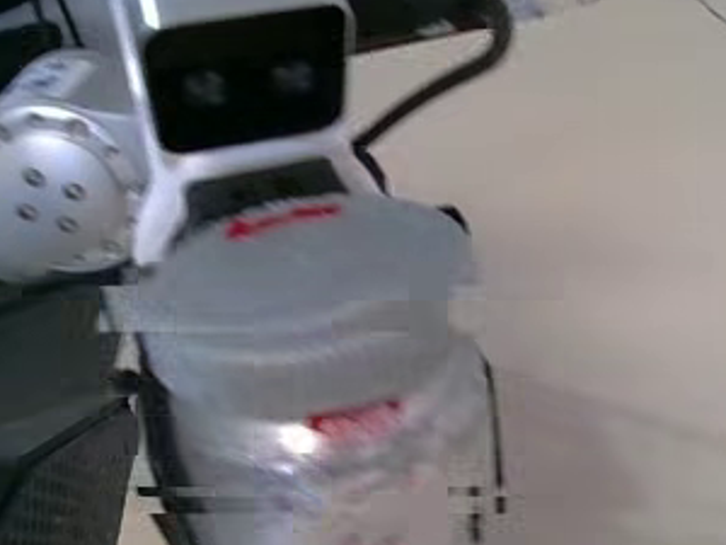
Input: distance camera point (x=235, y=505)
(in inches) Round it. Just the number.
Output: 5
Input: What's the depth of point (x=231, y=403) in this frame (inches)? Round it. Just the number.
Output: 5
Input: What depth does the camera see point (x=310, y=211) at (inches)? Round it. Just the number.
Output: 6
